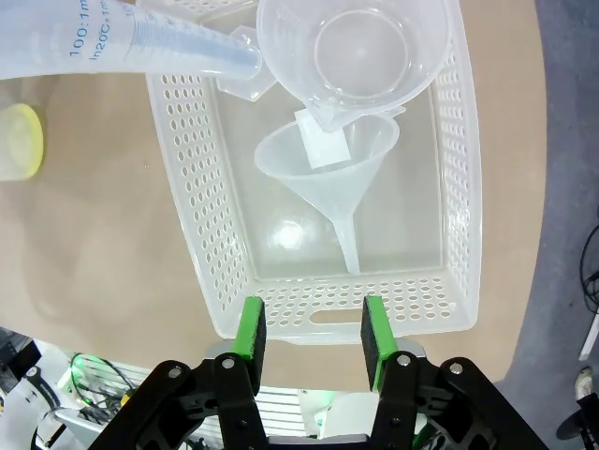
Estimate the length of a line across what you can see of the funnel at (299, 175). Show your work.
True span ≈ 10.1 cm
Opposite edges: (254, 162), (364, 194)
Span in the image = sqrt((364 - 254)^2 + (194 - 162)^2) = 115 px
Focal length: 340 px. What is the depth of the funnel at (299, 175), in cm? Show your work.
Depth = focal length * true span / span in the image = 340 * 10.1 / 115 = 29.9 cm
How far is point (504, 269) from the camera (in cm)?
28.4
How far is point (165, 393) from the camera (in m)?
0.085
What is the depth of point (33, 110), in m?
0.325
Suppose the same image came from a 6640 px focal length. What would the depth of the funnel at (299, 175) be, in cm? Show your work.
Depth = focal length * true span / span in the image = 6640 * 10.1 / 115 = 583.2 cm
